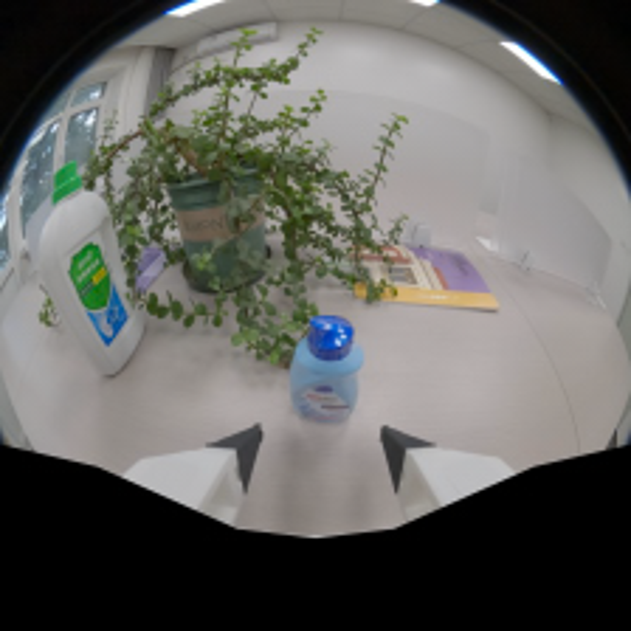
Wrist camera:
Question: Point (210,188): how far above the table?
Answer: 6.3 in

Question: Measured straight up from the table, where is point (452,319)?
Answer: 0.0 in

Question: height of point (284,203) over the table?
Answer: 5.0 in

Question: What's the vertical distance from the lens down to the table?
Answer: 8.2 in

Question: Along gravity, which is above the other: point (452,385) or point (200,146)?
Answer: point (200,146)

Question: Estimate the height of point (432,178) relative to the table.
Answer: 6.3 in

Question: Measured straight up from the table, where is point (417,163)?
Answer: 7.3 in

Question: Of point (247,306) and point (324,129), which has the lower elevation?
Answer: point (247,306)

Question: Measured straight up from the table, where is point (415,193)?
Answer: 4.8 in

